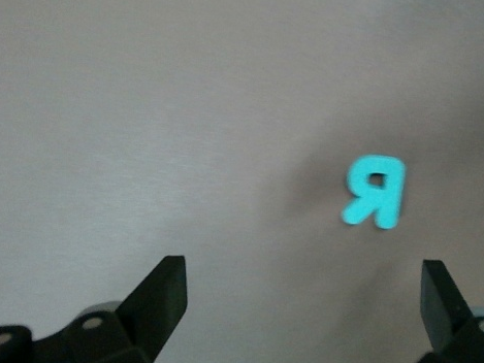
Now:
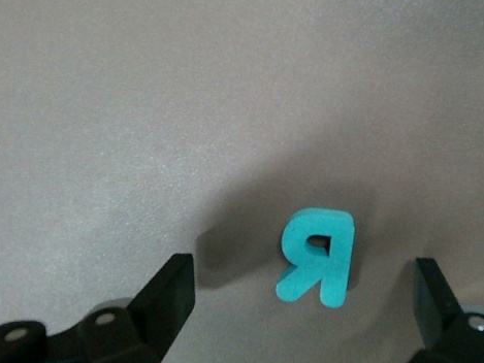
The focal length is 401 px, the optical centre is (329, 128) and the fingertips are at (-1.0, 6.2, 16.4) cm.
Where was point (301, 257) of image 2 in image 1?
[362, 190]
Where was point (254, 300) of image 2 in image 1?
[325, 223]
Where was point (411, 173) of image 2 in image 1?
[446, 128]
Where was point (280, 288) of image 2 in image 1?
[344, 214]
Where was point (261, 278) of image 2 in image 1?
[330, 206]
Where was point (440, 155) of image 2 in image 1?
[468, 114]
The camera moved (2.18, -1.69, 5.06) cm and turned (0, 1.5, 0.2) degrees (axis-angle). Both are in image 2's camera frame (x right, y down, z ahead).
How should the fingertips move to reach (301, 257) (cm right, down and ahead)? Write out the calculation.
In image 1: (362, 190)
Lens distortion: small
With the camera's turn undone = (362, 190) rotated by (0, -1.5, -0.2) degrees = (352, 190)
Shift in y = 190 - 257 = -67 px
Pixels from centre = 190 - 128 = 62 px
Depth = (focal length · move down - pixels from centre · move ahead) / shift = (401 · (-1.69) - 62 · 5.06) / (-67) = (-677.69 - 313.72) / (-67) = -991.41 / (-67) = 14.8 cm
Right of the camera = (x - centre x) · depth / focal length = (301 - 329) · 14.8 / 401 = -1.0 cm
Down from the camera = (y - centre y) · depth / focal length = (257 - 128) · 14.8 / 401 = 4.8 cm
From the fingertips = (right, down, depth) - fingertips = (-1.0, 4.8, 14.8) - (-1.0, 6.2, 16.4) = (0.0, -1.4, -1.6) cm
If I closed now, would that point be between the fingertips? maybe
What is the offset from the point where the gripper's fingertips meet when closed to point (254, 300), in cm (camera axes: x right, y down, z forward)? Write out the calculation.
In image 1: (325, 223)
Lens distortion: small
With the camera's turn undone = (325, 223) rotated by (0, -1.5, -0.2) degrees = (315, 223)
Shift in y = 223 - 300 = -77 px
Pixels from centre = 223 - 128 = 95 px
Depth = (focal length · move down - pixels from centre · move ahead) / shift = (401 · (-1.69) - 95 · 5.06) / (-77) = (-677.69 - 480.7) / (-77) = -1158.39 / (-77) = 15.0 cm
Right of the camera = (x - centre x) · depth / focal length = (254 - 329) · 15.0 / 401 = -2.8 cm
Down from the camera = (y - centre y) · depth / focal length = (300 - 128) · 15.0 / 401 = 6.4 cm
From the fingertips = (right, down, depth) - fingertips = (-2.8, 6.4, 15.0) - (-1.0, 6.2, 16.4) = (-1.8, 0.2, -1.4) cm
If I closed now, would that point be between the fingertips? yes
